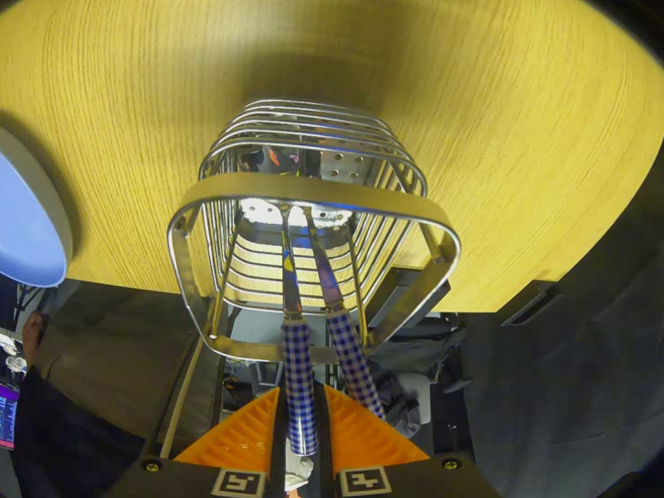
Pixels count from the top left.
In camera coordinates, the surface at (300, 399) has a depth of 10.9 centimetres.
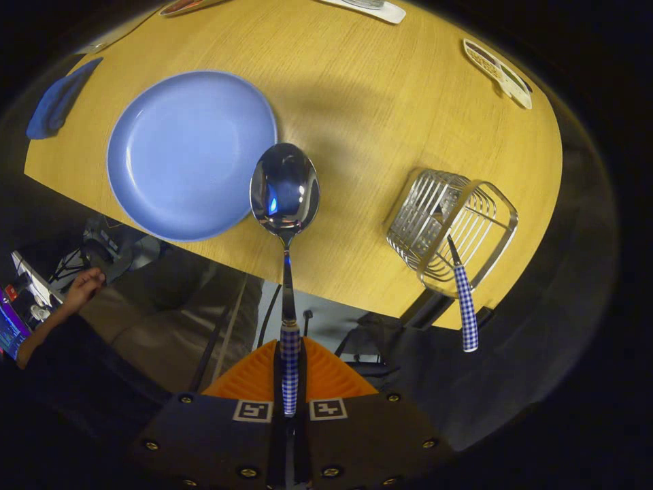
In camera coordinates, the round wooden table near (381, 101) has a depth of 19.1 centimetres.
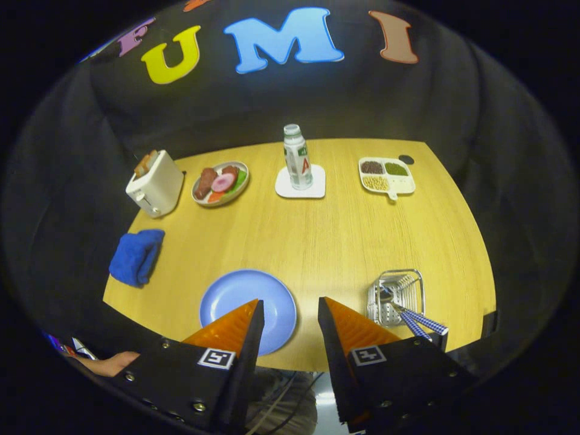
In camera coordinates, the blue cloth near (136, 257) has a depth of 39.7 centimetres.
